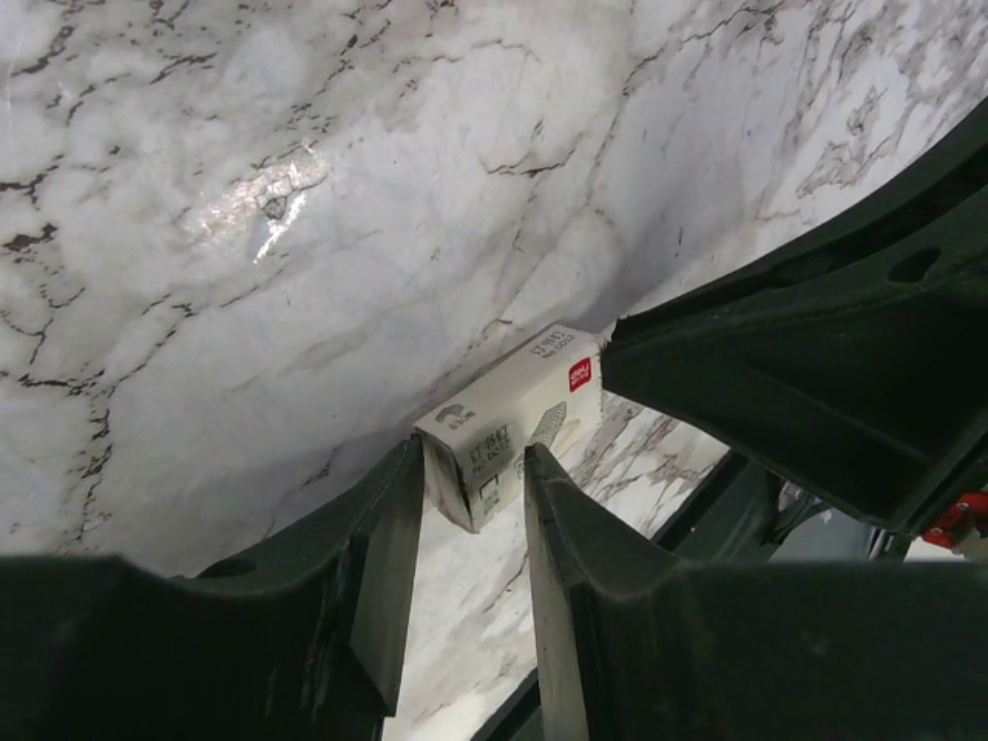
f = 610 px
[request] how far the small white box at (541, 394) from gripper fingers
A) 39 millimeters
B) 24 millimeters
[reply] B
